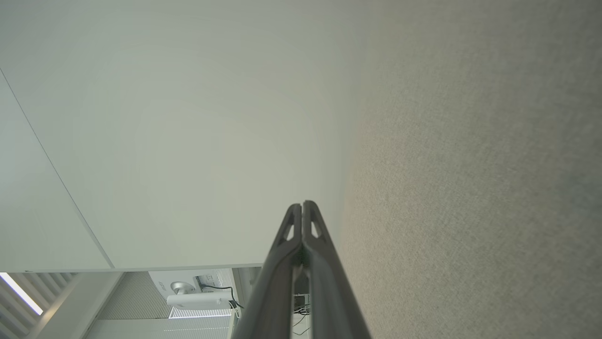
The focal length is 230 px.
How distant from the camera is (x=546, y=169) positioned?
108 millimetres

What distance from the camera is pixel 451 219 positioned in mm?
169

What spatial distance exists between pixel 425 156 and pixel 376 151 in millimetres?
107

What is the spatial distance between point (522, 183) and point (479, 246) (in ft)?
0.161

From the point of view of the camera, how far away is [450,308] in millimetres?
173

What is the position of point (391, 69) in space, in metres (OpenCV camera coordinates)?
(0.102, -0.135, 0.261)

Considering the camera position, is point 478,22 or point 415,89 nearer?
point 478,22

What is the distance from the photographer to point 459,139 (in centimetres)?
16.0

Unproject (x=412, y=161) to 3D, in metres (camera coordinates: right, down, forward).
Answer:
(0.104, -0.025, 0.216)

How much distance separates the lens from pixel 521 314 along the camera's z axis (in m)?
0.122

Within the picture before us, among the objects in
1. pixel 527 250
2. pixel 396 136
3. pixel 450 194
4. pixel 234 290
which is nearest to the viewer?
pixel 527 250

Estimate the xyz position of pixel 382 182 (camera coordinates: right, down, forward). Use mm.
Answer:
(99, -7, 281)

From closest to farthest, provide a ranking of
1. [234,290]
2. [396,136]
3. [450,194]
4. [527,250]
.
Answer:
[527,250] → [450,194] → [396,136] → [234,290]

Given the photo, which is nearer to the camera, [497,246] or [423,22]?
[497,246]

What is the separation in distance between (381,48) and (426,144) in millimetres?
168

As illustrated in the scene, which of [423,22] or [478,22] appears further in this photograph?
[423,22]

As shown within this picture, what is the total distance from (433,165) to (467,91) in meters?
0.059

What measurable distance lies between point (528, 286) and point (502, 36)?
0.455 ft

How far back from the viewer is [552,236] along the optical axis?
10.6 centimetres

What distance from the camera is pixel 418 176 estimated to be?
20.7 cm

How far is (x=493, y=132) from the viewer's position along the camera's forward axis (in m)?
0.135

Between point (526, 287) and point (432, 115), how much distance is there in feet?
0.435

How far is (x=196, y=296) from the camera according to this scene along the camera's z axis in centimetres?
124.8
